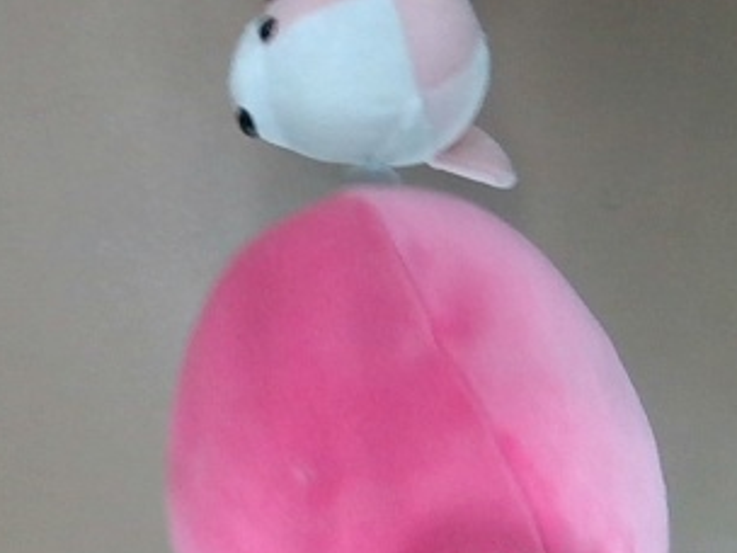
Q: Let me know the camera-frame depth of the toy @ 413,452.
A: It's about 20.8 cm away.
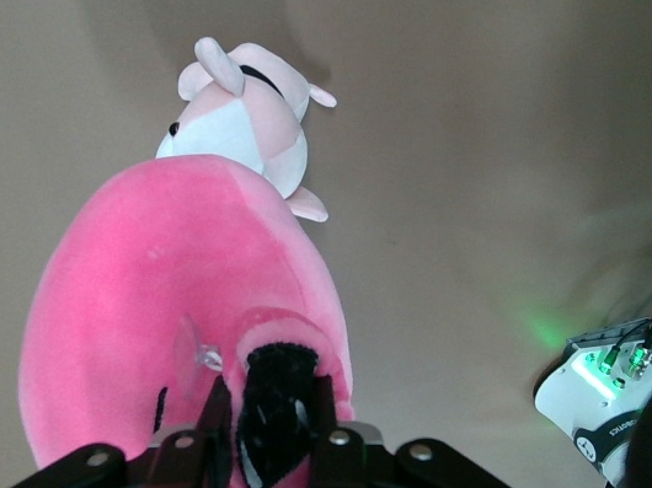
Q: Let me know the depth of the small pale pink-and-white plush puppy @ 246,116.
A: It's about 33.3 cm away.
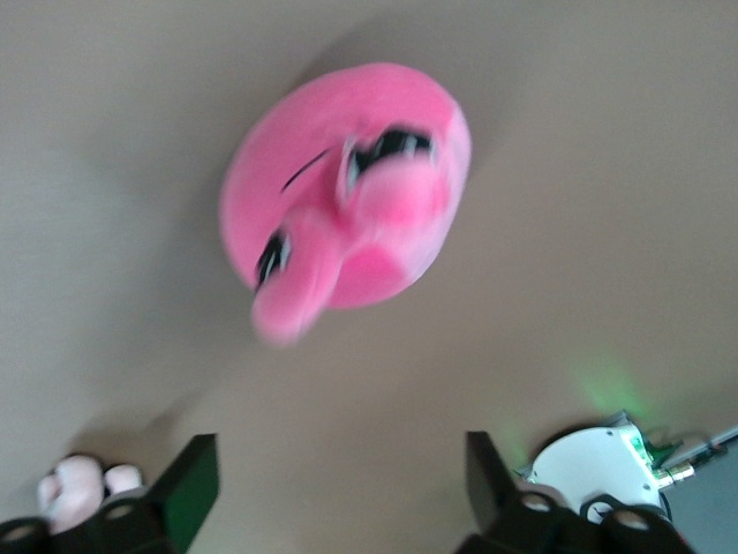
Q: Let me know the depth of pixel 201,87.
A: It's about 32.7 cm away.
